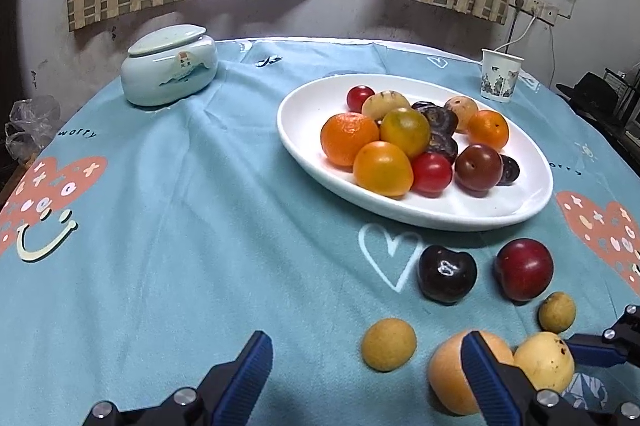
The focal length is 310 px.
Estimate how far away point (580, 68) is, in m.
1.00
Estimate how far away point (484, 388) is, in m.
0.09
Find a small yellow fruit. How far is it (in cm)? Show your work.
Position in the image: (389, 343)
Endpoints: (368, 365), (408, 324)
Span in pixels = sqrt((408 - 368)^2 + (365 - 324)^2) = 57 px
Actual span ≈ 2.8 cm
Distance = focal length * actual span / span in pixels = 310 * 2.8 / 57 = 15.2 cm
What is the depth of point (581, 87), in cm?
92.6
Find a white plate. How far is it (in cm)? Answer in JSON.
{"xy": [310, 105], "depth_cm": 27.9}
